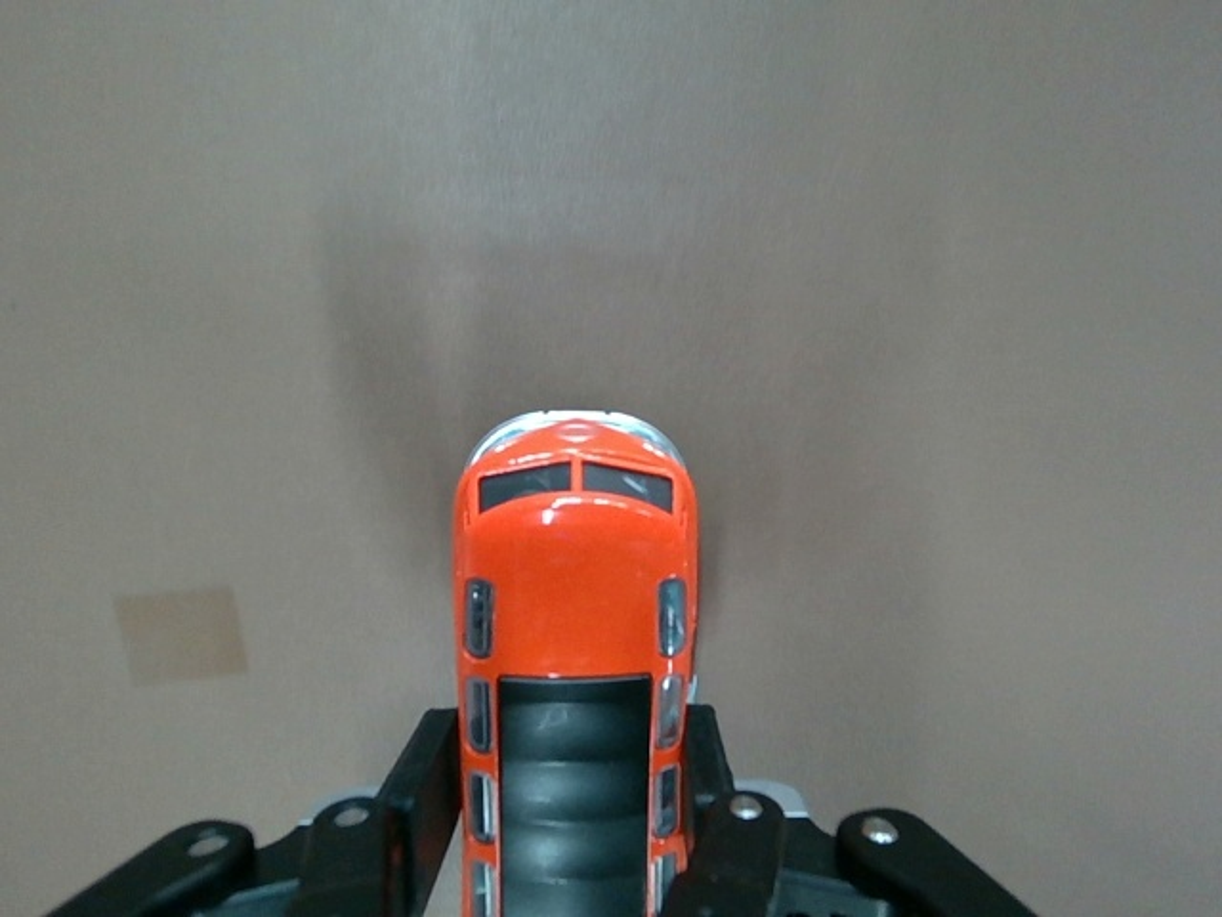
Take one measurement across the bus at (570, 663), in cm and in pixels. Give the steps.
Real span ≈ 4.4 cm
Opposite edges: (457, 663), (692, 663)
Span in the image = 692 - 457 = 235 px
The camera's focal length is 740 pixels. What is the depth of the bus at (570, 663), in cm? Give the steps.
Depth = focal length × real span / span in the image = 740 × 4.4 / 235 = 13.9 cm
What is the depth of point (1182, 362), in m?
0.172
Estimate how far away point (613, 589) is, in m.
0.133
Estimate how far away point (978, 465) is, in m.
0.174
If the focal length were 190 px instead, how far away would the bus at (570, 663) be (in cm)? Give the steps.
Depth = focal length × real span / span in the image = 190 × 4.4 / 235 = 3.6 cm
